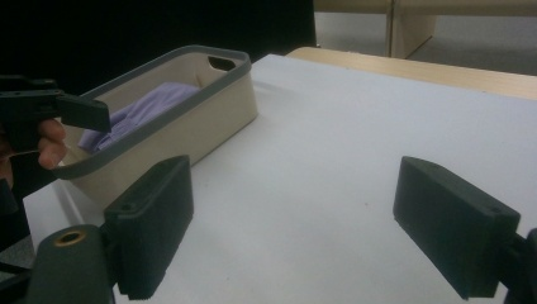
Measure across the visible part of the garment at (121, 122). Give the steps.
True size ≈ 18.6 cm
Endpoints: (81, 147), (185, 85)
Size in the image = √((185 − 81)² + (147 − 85)²) = 121 px
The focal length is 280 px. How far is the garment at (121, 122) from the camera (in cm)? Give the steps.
Distance = focal length × true size ÷ size in the image = 280 × 18.6 ÷ 121 = 43.0 cm
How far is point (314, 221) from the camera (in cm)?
26.1
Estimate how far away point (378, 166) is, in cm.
29.4
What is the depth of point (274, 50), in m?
1.398
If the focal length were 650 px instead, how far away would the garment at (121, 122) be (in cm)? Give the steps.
Distance = focal length × true size ÷ size in the image = 650 × 18.6 ÷ 121 = 99.9 cm
